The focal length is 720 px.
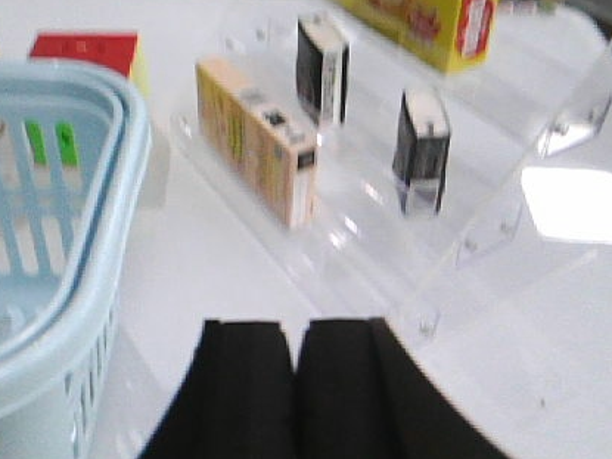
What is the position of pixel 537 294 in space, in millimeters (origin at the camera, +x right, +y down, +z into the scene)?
(172, 48, 555)

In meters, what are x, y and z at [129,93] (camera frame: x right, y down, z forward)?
(-0.097, -0.074, 0.390)

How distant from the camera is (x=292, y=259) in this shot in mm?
564

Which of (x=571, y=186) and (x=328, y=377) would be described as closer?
(x=328, y=377)

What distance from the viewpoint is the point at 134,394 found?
1.537 ft

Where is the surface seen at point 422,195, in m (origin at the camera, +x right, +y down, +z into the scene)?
(0.076, -0.022, 0.477)

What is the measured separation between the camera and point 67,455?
0.363 meters

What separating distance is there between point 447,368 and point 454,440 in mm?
428

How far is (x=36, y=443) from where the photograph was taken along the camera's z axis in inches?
12.99

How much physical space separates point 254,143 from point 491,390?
0.816 ft

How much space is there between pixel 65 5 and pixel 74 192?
0.488 m

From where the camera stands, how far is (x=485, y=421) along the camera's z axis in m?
0.473

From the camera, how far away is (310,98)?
55.6cm

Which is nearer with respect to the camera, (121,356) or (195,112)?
(121,356)

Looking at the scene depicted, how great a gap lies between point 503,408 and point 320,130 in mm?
237

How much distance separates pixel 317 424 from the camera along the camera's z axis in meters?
0.092

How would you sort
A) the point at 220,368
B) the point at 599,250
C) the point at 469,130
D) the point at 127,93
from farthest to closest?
the point at 469,130, the point at 599,250, the point at 127,93, the point at 220,368

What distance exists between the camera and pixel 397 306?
1.754ft

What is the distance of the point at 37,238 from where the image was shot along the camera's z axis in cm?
47.4

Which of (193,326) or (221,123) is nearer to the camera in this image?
(193,326)

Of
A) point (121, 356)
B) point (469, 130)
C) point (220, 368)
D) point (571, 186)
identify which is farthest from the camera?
point (469, 130)

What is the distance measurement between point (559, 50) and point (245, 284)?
496 millimetres
